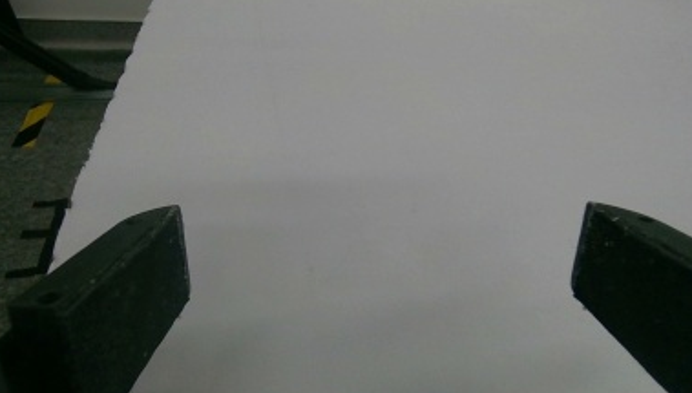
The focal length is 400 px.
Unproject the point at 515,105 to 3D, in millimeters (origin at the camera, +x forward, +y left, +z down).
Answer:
(293, -125, -67)

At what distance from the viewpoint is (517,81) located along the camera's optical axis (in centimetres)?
31.3

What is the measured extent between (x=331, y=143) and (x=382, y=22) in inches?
6.60

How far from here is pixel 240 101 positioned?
0.262 m

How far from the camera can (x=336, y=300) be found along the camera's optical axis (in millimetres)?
181

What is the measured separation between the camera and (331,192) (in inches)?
8.71

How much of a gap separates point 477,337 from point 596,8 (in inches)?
16.37

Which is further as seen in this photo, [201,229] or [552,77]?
[552,77]

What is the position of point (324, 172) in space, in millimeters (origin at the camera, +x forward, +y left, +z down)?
(231, 13, -14)

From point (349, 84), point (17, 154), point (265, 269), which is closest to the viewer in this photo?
point (265, 269)

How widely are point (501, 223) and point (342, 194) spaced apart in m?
0.089

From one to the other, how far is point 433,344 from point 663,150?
0.230m

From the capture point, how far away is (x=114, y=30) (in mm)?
1535

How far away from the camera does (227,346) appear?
0.162 meters

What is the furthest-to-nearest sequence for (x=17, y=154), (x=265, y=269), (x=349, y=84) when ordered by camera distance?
(x=17, y=154) → (x=349, y=84) → (x=265, y=269)

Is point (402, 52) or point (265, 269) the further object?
point (402, 52)

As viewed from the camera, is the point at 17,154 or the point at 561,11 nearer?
the point at 561,11

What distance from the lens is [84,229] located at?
186mm

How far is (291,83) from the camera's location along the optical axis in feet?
0.922

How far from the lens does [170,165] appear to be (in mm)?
221

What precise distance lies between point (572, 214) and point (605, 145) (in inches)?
3.10

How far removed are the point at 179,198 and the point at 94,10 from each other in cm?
169.3

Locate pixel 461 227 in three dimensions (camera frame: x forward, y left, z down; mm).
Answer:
(215, -62, 17)
